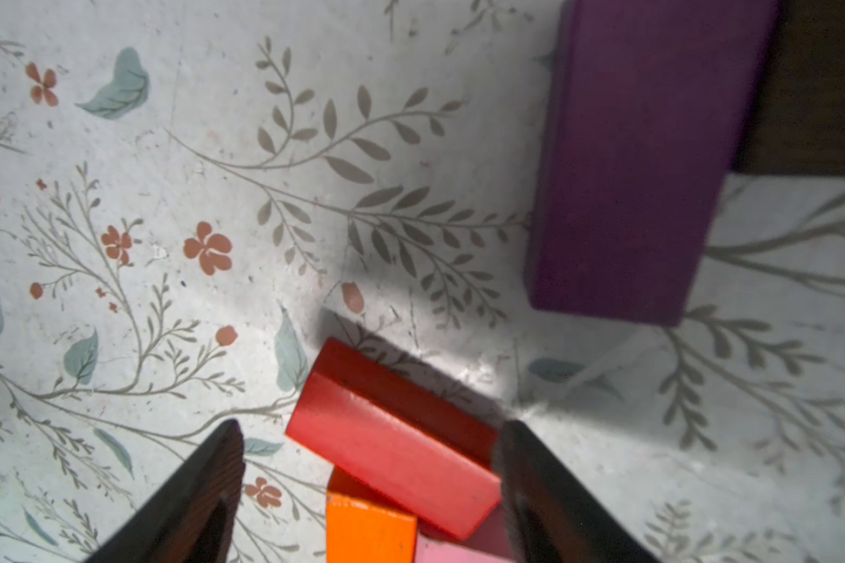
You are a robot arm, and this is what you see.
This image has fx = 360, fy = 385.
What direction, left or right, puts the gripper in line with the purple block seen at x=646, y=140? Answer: Right
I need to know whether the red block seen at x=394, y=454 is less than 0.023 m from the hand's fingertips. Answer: Yes
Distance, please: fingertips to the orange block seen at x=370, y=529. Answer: 1.6 in
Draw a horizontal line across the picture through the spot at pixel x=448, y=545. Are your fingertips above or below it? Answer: Above
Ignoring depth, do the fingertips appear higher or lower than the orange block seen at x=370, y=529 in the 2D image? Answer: Higher
